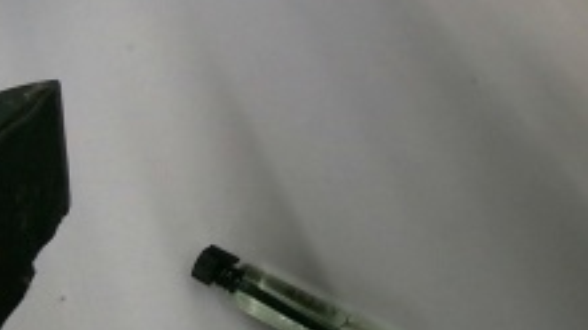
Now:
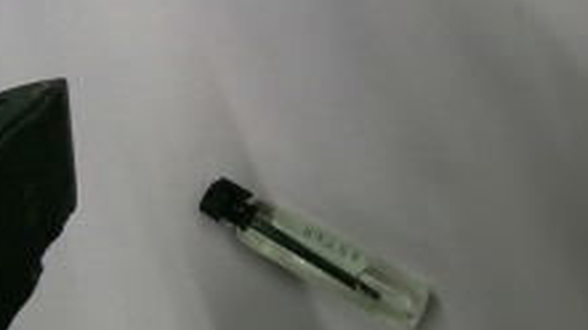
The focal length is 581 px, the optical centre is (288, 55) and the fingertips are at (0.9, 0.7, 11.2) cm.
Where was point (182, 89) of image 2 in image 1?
[173, 163]
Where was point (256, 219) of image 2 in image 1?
[244, 282]
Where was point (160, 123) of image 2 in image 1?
[154, 196]
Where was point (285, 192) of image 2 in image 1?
[270, 255]
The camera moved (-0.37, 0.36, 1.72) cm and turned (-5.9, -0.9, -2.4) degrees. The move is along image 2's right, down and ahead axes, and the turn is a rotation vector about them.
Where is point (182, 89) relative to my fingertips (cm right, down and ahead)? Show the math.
Match in image 1: (173, 163)
Lens distortion: small
Corrected for the turn = (173, 163) rotated by (5.9, 0.9, 2.4) degrees = (181, 97)
Disparity in y = 97 - 89 = 8 px, too small to triangulate
Estimated depth ≈ 14.7 cm
Right of the camera = (x - centre x) * depth / focal length = (182 - 288) * 14.7 / 581 = -2.7 cm
Down from the camera = (y - centre y) * depth / focal length = (89 - 55) * 14.7 / 581 = 0.9 cm
Offset = (right, down, depth) - fingertips = (-2.7, 0.9, 14.7) - (0.9, 0.7, 11.2) = (-3.6, 0.2, 3.5) cm
Would closing now pinch that exact spot? no
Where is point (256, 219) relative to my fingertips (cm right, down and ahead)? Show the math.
Match in image 1: (244, 282)
Lens distortion: small, but the parallax is too slight for a reliable depth
Estimated depth ≈ 12.7 cm
Right of the camera = (x - centre x) * depth / focal length = (256 - 288) * 12.7 / 581 = -0.7 cm
Down from the camera = (y - centre y) * depth / focal length = (219 - 55) * 12.7 / 581 = 3.6 cm
Offset = (right, down, depth) - fingertips = (-0.7, 3.6, 12.7) - (0.9, 0.7, 11.2) = (-1.6, 2.9, 1.5) cm
Would closing now pinch that exact spot? no
